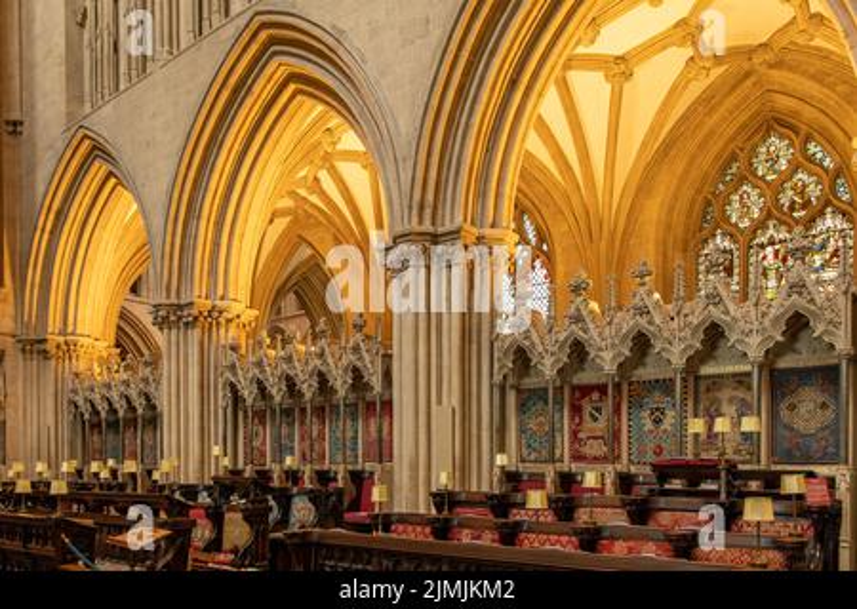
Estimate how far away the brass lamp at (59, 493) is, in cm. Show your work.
Opposite edges: (59, 478), (59, 514)
True size ≈ 40.2 cm
Size in the image = 514 − 478 = 36 px
Focal length ≈ 1120 px
Depth = focal length × true size ÷ size in the image = 1120 × 40.2 ÷ 36 = 1250.7 cm
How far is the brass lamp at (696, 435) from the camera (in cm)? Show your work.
Opposite edges: (696, 416), (696, 455)
True size ≈ 34.1 cm
Size in the image = 455 − 416 = 39 px
Depth = focal length × true size ÷ size in the image = 1120 × 34.1 ÷ 39 = 979.3 cm
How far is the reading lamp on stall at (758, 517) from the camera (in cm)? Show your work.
Opposite edges: (758, 496), (758, 550)
True size ≈ 29.1 cm
Size in the image = 550 − 496 = 54 px
Depth = focal length × true size ÷ size in the image = 1120 × 29.1 ÷ 54 = 603.6 cm
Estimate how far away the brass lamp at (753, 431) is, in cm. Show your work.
Opposite edges: (754, 414), (754, 460)
True size ≈ 39.2 cm
Size in the image = 460 − 414 = 46 px
Depth = focal length × true size ÷ size in the image = 1120 × 39.2 ÷ 46 = 954.4 cm
